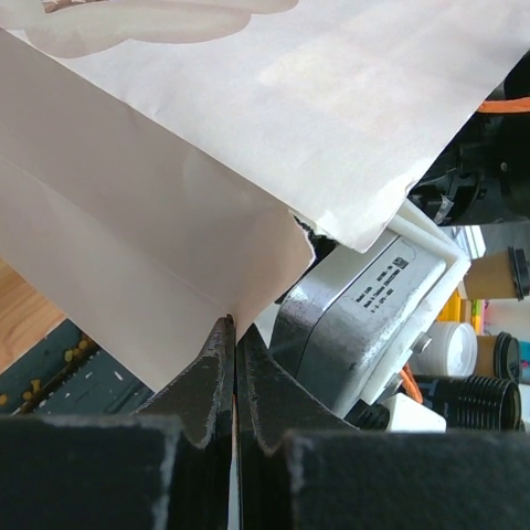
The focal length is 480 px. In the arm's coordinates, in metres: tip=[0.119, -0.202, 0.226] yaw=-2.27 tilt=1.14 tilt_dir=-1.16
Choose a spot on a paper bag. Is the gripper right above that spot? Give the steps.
Paper bag: at (95, 188)
Spot straight below the gripper: (1, 308)
Gap right in the picture: about -0.035 m, after correcting for the viewing angle (in raw pixels, the point is right of the landing spot)
Gap up in the picture: about 0.041 m
Picture right, in the arm's axes = (cos(yaw), sin(yaw)) = (cos(-2.27), sin(-2.27)) = (-0.644, -0.765)
Picture up, in the arm's axes = (-sin(yaw), cos(yaw)) = (0.765, -0.644)
Move = gap right * picture right + gap up * picture up = -0.035 * (-0.644, -0.765) + 0.041 * (0.765, -0.644) = (0.054, 0.000) m
Target = tip + move = (0.119, -0.202) + (0.054, 0.000) = (0.173, -0.202) m
Length of the move = sqrt(0.054^2 + 0.000^2) = 0.054 m
Lined up (within 0.02 m)? 0.054 >= 0.02, so no
